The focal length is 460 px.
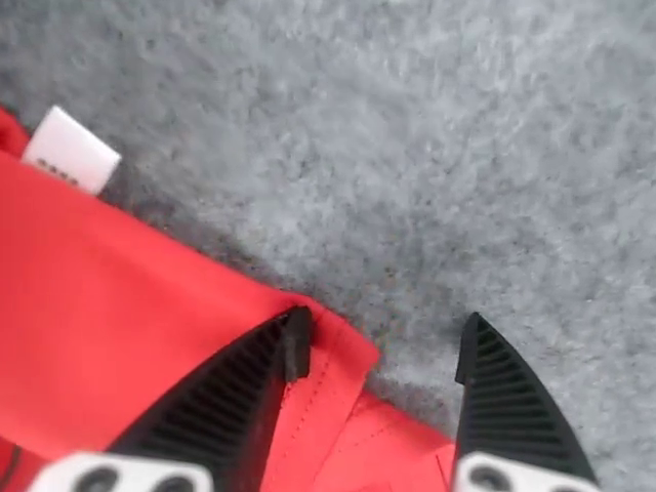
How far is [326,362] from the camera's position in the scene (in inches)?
4.80

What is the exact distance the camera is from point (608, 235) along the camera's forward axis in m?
0.10

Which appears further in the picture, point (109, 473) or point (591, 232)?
point (591, 232)

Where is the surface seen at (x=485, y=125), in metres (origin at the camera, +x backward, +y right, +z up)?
(-0.095, 0.030, 0.025)

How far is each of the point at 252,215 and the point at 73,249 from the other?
4.4 cm

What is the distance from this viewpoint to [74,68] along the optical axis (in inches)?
3.58

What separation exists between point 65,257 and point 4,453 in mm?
81

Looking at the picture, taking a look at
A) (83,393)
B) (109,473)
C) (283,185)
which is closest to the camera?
(109,473)

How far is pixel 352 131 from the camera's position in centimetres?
9.6

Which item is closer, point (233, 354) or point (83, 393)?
point (233, 354)

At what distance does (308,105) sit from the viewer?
3.70 inches

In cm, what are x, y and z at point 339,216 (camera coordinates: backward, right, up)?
(-10.5, 0.1, 0.7)

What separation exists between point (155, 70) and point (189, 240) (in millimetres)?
37

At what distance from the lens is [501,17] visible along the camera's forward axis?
0.281 feet

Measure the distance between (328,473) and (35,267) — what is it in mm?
95

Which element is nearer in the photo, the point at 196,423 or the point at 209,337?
the point at 196,423

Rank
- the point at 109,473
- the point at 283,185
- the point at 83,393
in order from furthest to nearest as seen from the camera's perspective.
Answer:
1. the point at 83,393
2. the point at 283,185
3. the point at 109,473

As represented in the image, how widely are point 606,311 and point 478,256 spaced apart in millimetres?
36

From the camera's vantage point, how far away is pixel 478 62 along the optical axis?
0.09 m

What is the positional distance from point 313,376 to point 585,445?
0.272 ft

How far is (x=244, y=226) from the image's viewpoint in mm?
106

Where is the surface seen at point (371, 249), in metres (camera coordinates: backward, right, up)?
(-0.108, 0.008, -0.001)

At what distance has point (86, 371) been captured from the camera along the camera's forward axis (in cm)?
12.5
